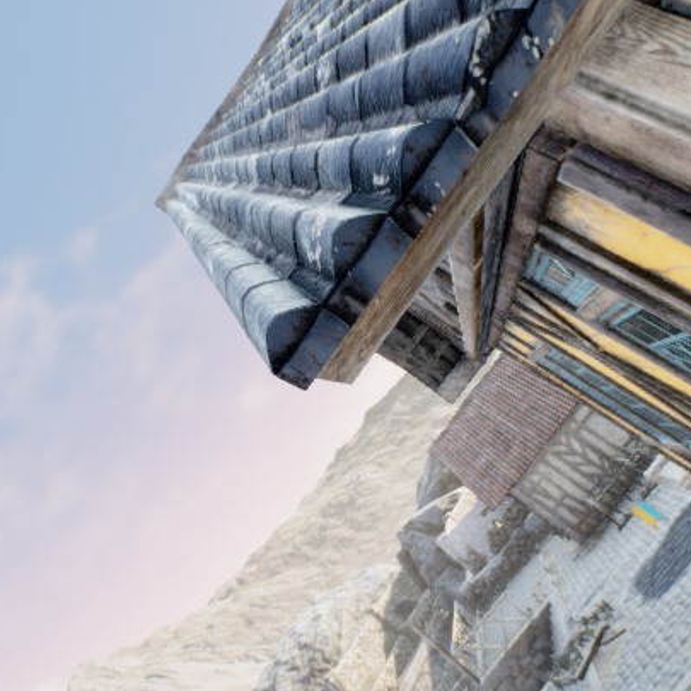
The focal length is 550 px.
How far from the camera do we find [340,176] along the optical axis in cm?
119

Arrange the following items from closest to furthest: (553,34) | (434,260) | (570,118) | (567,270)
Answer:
(553,34)
(434,260)
(570,118)
(567,270)

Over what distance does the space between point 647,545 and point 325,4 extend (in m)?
16.9

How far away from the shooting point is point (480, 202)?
1.30m

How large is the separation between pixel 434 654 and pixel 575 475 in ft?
58.4

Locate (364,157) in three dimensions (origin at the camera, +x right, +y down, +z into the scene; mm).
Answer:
(29, -359, 1043)

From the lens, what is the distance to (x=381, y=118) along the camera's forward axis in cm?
122

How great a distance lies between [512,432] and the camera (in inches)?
861

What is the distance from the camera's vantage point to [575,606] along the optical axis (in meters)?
17.4

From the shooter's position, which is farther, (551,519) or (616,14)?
(551,519)

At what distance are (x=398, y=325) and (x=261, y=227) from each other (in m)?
5.46

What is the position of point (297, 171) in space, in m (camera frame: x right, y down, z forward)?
(-0.14, -0.48, 1.48)

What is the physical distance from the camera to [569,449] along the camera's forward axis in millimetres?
20615

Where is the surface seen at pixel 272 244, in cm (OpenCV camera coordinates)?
(-19, -26, 135)

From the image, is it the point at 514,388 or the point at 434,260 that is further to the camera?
the point at 514,388

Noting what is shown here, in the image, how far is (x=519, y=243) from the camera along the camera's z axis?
8.60 ft

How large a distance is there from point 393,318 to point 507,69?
0.55m

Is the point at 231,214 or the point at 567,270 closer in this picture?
the point at 231,214

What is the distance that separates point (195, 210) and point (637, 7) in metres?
2.31

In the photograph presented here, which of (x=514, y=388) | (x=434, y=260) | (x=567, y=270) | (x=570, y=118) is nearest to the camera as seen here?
(x=434, y=260)

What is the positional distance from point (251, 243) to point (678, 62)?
1.16m

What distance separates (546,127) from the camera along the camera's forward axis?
1721 millimetres

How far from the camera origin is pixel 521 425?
2174cm
